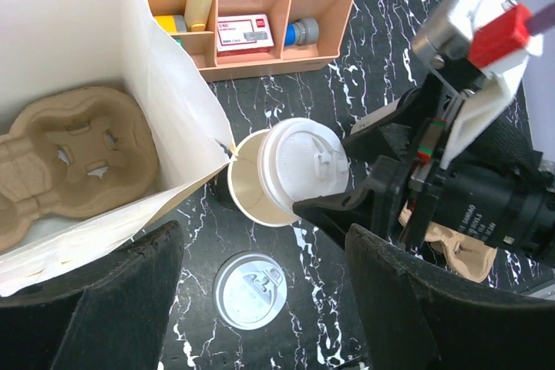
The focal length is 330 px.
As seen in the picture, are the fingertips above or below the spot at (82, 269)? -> above
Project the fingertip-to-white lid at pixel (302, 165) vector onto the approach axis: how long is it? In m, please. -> 0.117
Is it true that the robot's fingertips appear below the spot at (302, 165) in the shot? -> yes
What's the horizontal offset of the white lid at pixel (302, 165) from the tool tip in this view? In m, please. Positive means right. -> 0.032
